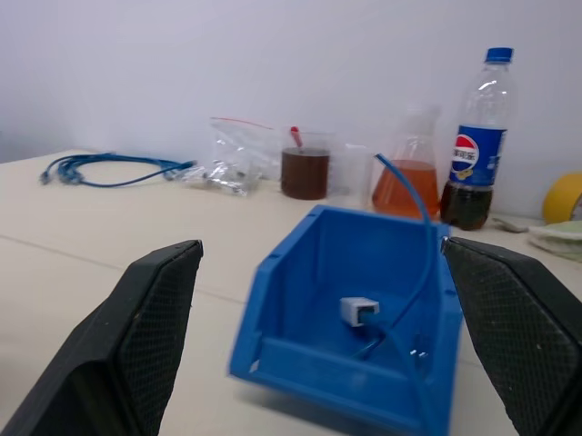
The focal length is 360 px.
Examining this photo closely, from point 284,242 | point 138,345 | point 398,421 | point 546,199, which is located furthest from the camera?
point 546,199

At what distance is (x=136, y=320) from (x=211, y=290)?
0.288m

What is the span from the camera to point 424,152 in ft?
1.822

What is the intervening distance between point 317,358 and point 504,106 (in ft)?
1.466

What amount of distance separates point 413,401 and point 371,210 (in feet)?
1.357

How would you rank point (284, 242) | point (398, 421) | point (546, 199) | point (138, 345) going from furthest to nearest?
point (546, 199), point (284, 242), point (398, 421), point (138, 345)

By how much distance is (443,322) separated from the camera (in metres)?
0.195

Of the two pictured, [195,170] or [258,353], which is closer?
[258,353]

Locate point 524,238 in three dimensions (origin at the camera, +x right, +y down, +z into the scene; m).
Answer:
(0.331, 0.028, 0.494)

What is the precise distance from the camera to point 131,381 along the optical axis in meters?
0.062

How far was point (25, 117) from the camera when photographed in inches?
35.23

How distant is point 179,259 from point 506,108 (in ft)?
1.733

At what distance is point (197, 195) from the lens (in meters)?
0.609

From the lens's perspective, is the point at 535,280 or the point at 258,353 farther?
the point at 258,353

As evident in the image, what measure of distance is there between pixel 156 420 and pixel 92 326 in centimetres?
2.4

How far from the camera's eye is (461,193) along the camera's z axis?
51.3 cm

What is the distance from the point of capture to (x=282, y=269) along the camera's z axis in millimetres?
247

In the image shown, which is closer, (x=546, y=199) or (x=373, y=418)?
(x=373, y=418)

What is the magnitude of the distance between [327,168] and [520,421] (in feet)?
1.794

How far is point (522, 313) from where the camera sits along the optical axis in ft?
0.227

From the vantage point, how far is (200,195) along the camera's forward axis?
609 millimetres

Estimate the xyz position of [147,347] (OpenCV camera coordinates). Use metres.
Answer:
(-0.026, 0.024, 0.067)

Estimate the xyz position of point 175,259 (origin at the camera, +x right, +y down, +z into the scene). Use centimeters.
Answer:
(-2.6, 1.0, 8.4)
